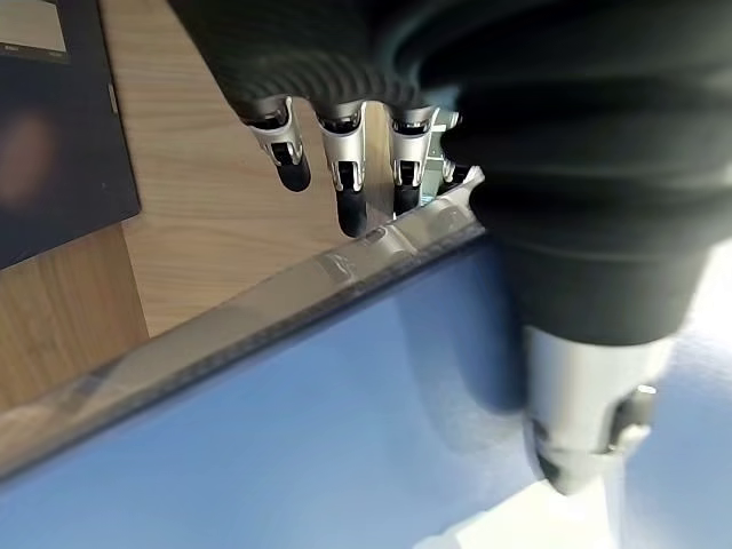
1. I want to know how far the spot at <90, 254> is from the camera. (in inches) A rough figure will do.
19 inches
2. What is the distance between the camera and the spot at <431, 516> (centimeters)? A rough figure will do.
12 centimeters
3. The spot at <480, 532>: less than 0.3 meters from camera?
yes
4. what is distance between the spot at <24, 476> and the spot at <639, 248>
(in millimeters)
187 millimeters
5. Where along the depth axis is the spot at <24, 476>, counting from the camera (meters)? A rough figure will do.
0.12 meters
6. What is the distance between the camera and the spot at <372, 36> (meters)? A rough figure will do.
0.06 meters
